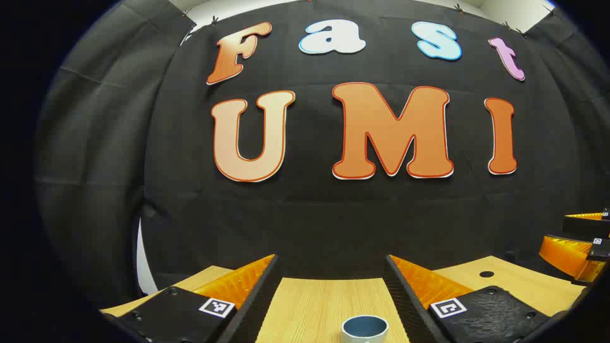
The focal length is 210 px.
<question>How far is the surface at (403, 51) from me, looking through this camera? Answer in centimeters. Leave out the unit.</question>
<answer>54.1</answer>
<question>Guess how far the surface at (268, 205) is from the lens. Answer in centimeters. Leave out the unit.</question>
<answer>59.8</answer>
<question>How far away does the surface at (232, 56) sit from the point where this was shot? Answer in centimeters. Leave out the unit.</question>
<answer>61.6</answer>
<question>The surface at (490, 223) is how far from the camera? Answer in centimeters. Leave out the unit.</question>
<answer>46.3</answer>
